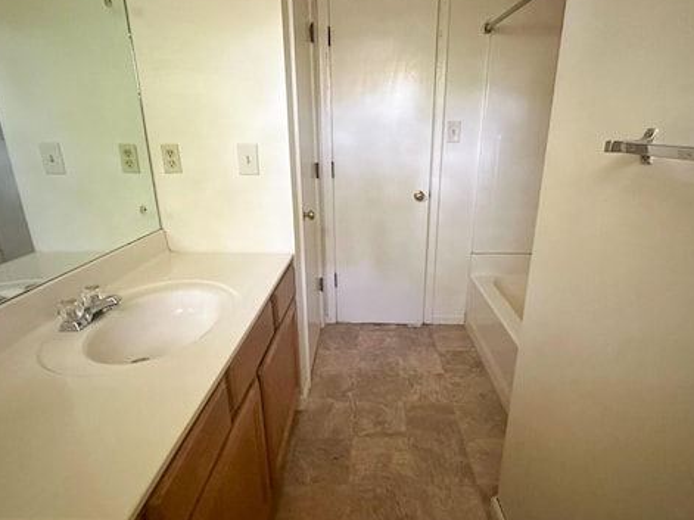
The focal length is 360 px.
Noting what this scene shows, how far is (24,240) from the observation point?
1151 mm

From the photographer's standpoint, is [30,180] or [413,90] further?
[413,90]

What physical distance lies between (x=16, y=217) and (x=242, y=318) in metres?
0.70

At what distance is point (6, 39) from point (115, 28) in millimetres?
410

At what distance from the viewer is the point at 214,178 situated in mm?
1577

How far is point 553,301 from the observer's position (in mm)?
900

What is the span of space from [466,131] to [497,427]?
5.66 feet

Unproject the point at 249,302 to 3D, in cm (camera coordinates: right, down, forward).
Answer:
(-29, 13, 117)

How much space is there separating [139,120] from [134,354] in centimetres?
93

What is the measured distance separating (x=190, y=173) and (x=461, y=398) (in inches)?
68.0

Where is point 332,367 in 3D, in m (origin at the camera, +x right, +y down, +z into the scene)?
(-0.07, 0.66, 2.24)

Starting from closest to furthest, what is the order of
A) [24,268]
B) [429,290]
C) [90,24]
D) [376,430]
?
[24,268] → [90,24] → [376,430] → [429,290]

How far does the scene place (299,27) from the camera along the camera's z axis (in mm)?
1770

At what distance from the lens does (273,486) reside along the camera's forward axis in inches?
53.3

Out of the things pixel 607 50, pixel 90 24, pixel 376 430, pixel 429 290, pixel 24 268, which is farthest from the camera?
pixel 429 290

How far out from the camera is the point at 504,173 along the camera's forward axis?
2.29 meters

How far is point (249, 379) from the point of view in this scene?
1.09 m

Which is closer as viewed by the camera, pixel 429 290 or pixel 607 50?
pixel 607 50

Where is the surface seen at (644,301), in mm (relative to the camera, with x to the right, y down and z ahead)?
(537, 74, 595)

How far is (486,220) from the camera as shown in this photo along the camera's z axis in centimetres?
240

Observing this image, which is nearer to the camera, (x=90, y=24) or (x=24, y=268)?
(x=24, y=268)

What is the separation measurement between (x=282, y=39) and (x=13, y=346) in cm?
127

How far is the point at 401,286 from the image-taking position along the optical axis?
260 cm
